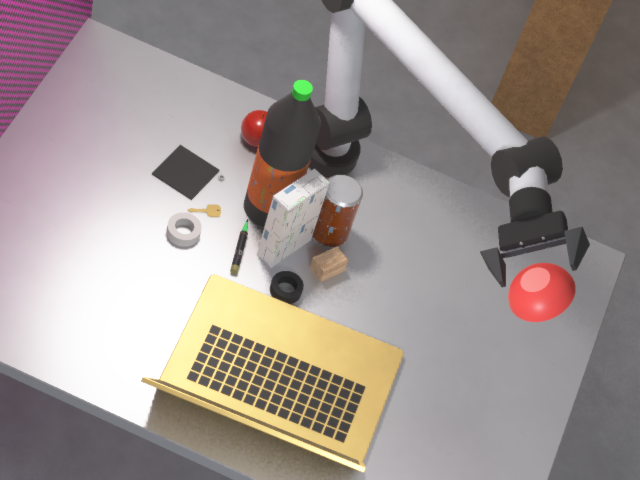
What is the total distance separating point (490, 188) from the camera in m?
3.799

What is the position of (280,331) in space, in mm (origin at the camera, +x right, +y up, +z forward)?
(-63, -147, 2538)

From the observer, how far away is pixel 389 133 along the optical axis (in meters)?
3.839

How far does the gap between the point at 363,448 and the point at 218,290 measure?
0.354 m

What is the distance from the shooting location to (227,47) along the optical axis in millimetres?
3901

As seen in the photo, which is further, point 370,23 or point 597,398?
point 597,398

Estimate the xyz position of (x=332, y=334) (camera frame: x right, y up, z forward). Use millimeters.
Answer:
(20, -152, 2554)

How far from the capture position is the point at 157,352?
8.148 feet

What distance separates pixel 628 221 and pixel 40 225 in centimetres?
172.7

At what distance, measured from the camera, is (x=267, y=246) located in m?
2.597

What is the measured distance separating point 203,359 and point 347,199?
35.6cm

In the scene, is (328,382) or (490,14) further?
(490,14)

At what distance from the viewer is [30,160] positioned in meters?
2.656

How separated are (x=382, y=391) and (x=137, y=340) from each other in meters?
0.395

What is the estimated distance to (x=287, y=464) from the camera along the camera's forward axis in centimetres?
241.2

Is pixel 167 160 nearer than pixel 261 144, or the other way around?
pixel 261 144

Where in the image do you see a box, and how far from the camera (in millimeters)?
(292, 217), 2531 millimeters

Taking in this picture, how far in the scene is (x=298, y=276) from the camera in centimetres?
260.0
